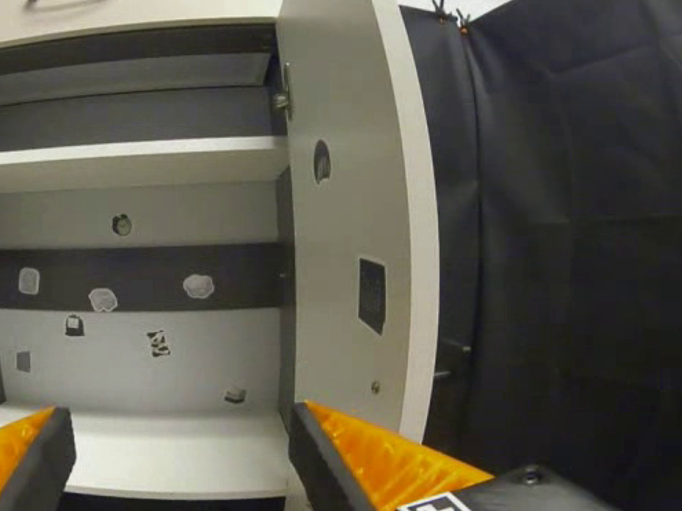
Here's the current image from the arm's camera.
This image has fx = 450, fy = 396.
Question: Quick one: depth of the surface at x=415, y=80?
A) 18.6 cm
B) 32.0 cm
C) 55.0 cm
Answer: A)

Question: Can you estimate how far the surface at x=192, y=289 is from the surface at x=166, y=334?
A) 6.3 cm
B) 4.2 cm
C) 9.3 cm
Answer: C)

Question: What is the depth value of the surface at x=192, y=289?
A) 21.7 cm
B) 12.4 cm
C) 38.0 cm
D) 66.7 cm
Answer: D)

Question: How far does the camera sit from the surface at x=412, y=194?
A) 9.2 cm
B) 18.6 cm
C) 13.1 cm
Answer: B)

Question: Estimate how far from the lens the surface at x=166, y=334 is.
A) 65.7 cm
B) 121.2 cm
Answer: A)

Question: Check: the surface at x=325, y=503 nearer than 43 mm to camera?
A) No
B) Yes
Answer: A)

